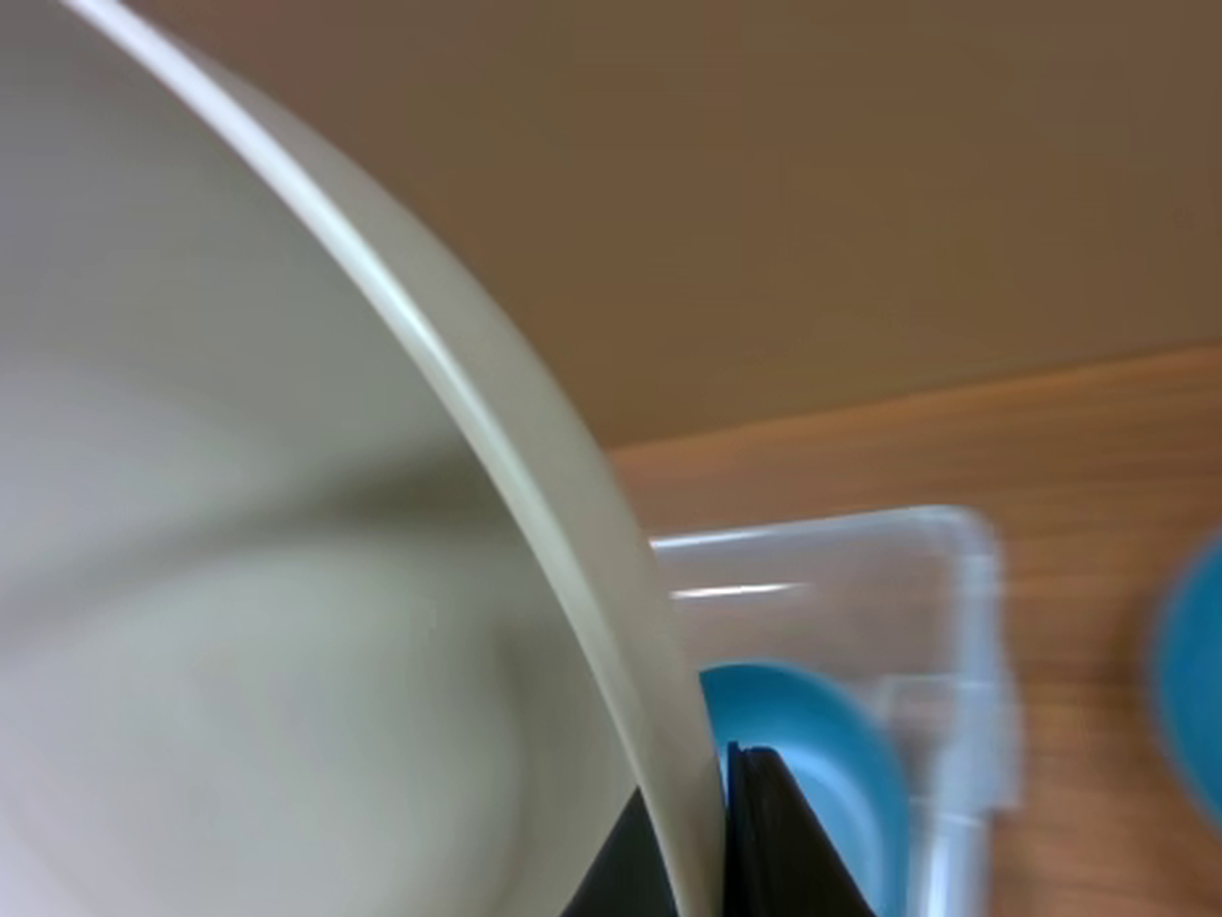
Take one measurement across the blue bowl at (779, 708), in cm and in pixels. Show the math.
Physical size ≈ 12.9 cm
Edges: (723, 665), (907, 853)
Size in pixels = √((907 − 723)² + (853 − 665)²) = 263 px
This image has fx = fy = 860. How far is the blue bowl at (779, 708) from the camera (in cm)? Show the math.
Distance = focal length × physical size ÷ size in pixels = 860 × 12.9 ÷ 263 = 42.2 cm
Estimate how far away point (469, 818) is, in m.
0.152
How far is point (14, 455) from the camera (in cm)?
14.9
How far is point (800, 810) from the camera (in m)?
0.075
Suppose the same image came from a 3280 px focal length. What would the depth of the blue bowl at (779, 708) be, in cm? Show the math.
Distance = focal length × physical size ÷ size in pixels = 3280 × 12.9 ÷ 263 = 160.9 cm
